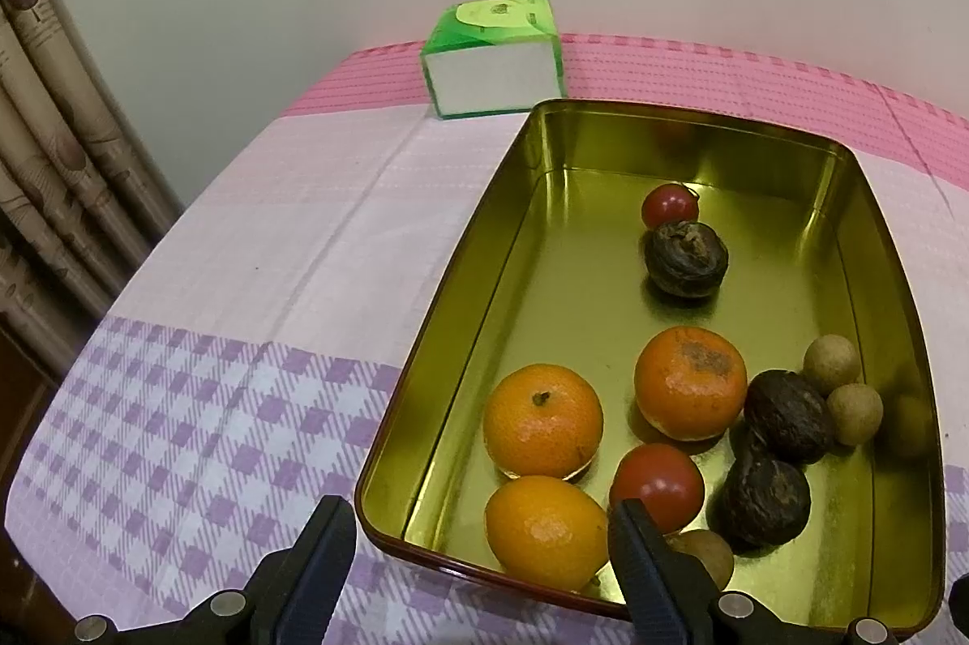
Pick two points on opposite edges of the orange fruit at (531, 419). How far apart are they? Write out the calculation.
Actual size ≈ 3.9 cm
Edge pixels: (483, 417), (602, 423)
Size in the image = √((602 − 483)² + (423 − 417)²) = 119 px
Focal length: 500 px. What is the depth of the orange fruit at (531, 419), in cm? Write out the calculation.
Distance from the camera = focal length × actual size ÷ size in the image = 500 × 3.9 ÷ 119 = 16.4 cm
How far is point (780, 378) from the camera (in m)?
0.155
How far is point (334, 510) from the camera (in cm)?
10.1
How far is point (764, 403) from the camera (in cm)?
15.1
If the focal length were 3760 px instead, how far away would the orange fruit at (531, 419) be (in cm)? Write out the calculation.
Distance from the camera = focal length × actual size ÷ size in the image = 3760 × 3.9 ÷ 119 = 123.2 cm
